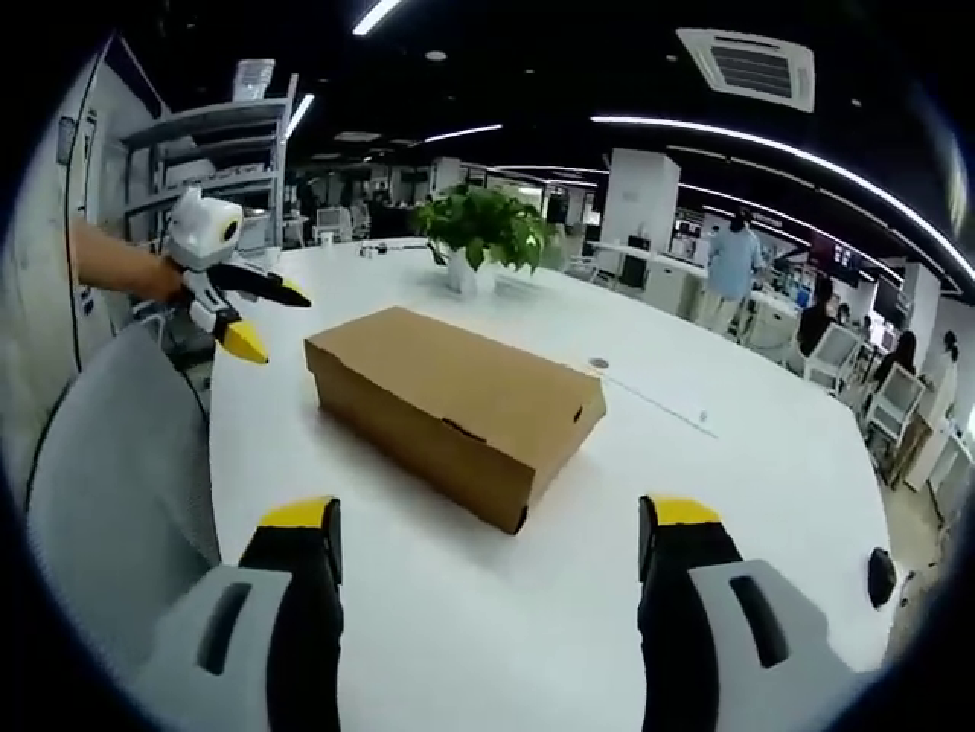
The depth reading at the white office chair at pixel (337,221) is 4713 mm.
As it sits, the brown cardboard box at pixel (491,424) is 93 mm tall.
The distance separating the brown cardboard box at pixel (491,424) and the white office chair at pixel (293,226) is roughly 5827 mm.
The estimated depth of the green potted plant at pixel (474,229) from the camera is 724 mm.
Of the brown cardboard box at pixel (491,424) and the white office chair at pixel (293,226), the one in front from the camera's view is the brown cardboard box.
